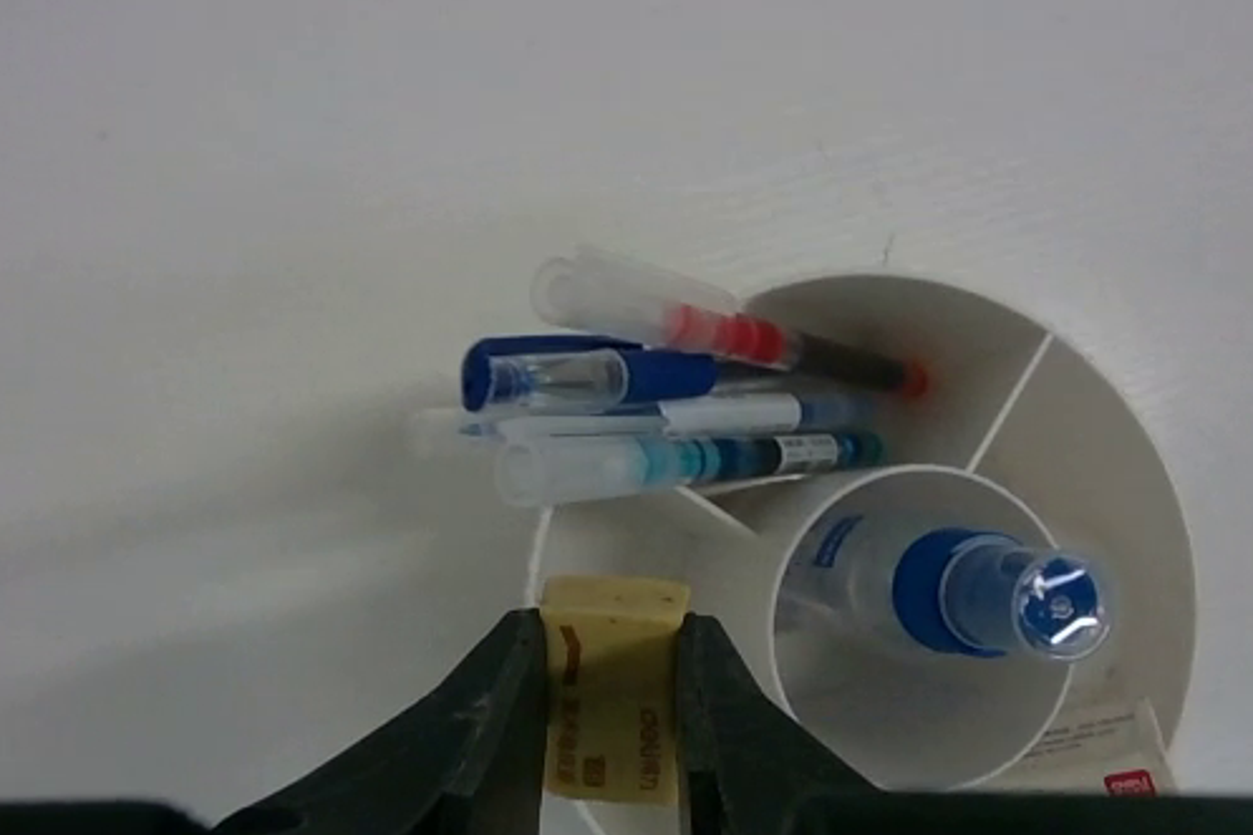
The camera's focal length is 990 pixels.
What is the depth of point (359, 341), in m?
0.28
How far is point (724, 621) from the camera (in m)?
0.19
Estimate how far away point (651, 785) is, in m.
0.14
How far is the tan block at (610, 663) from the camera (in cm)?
14.7
